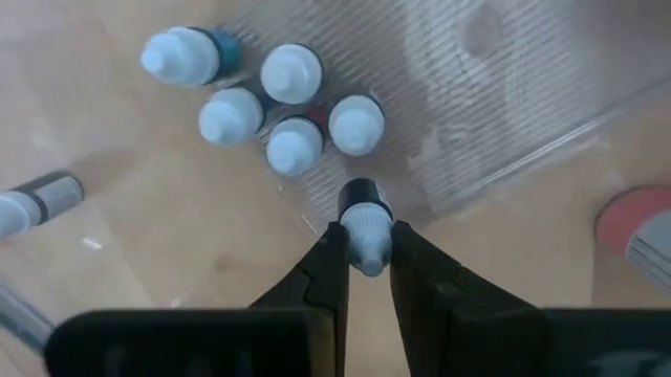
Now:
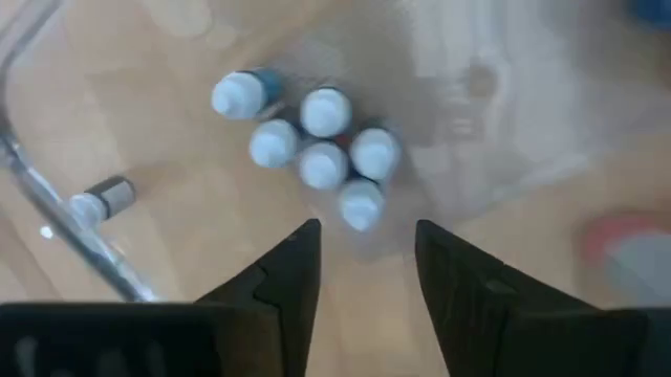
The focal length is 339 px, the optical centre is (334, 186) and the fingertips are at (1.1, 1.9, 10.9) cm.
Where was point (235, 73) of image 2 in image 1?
[177, 28]
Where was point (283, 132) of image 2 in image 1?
[241, 102]
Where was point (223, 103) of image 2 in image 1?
[155, 59]
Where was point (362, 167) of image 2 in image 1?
[341, 142]
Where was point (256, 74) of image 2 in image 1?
[205, 32]
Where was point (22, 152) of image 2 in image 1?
out of view
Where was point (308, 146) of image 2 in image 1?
[275, 120]
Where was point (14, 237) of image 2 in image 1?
out of view
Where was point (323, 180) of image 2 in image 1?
[295, 163]
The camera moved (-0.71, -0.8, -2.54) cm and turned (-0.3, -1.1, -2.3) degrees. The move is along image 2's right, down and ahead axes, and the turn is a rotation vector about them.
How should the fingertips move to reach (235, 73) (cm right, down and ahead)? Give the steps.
Same point in image 1: (177, 28)
Lens distortion: small
Without the rotation = (177, 28) rotated by (0.3, 1.1, 2.3) degrees = (191, 21)
Shift in y = 21 - 73 = -52 px
Pixels from centre = 21 - 186 = -165 px
Depth = (focal length * move down - pixels from centre * move ahead) / shift = (339 * (-0.8) - (-165) * (-2.54)) / (-52) = (-271.2 - 419.1) / (-52) = -690.3 / (-52) = 13.3 cm
Right of the camera = (x - centre x) * depth / focal length = (235 - 334) * 13.3 / 339 = -3.9 cm
Down from the camera = (y - centre y) * depth / focal length = (73 - 186) * 13.3 / 339 = -4.4 cm
From the fingertips = (right, down, depth) - fingertips = (-3.9, -4.4, 13.3) - (1.1, 1.9, 10.9) = (-5.0, -6.3, 2.4) cm
Between the fingers? no
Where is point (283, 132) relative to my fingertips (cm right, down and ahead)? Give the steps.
Same point in image 1: (241, 102)
Lens distortion: small
Without the rotation = (241, 102) rotated by (0.3, 1.1, 2.3) degrees = (251, 97)
Shift in y = 97 - 132 = -35 px
Pixels from centre = 97 - 186 = -89 px
Depth = (focal length * move down - pixels from centre * move ahead) / shift = (339 * (-0.8) - (-89) * (-2.54)) / (-35) = (-271.2 - 226.06) / (-35) = -497.26 / (-35) = 14.2 cm
Right of the camera = (x - centre x) * depth / focal length = (283 - 334) * 14.2 / 339 = -2.1 cm
Down from the camera = (y - centre y) * depth / focal length = (132 - 186) * 14.2 / 339 = -2.3 cm
From the fingertips = (right, down, depth) - fingertips = (-2.1, -2.3, 14.2) - (1.1, 1.9, 10.9) = (-3.2, -4.2, 3.3) cm
Between the fingers? no
